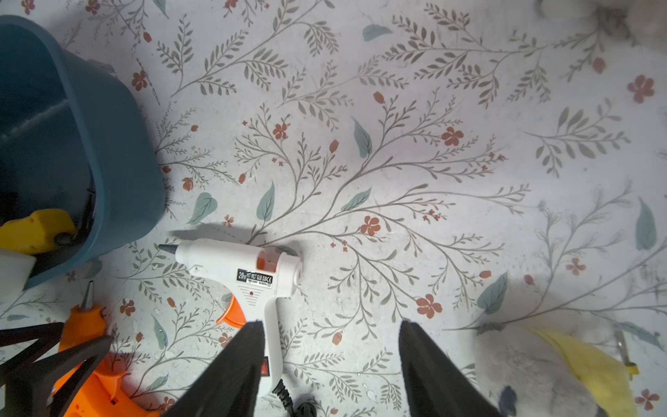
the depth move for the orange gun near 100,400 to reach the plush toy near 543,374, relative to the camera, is closer
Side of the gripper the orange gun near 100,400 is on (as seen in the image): left
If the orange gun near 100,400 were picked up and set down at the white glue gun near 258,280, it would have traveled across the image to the right.
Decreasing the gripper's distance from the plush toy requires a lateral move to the right.
